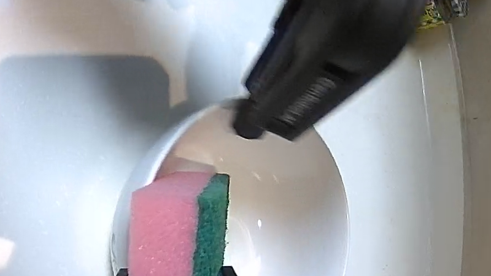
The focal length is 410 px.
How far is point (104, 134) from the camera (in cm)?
24.9
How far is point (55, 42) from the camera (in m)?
0.234
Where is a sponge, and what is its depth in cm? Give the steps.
Position in the image: (179, 216)
Endpoints: (128, 266), (218, 272)
Span in pixels = sqrt((218 - 128)^2 + (272 - 266)^2) = 90 px
True span ≈ 2.8 cm
Distance = focal length * true span / span in pixels = 410 * 2.8 / 90 = 12.8 cm
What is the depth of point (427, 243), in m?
0.477
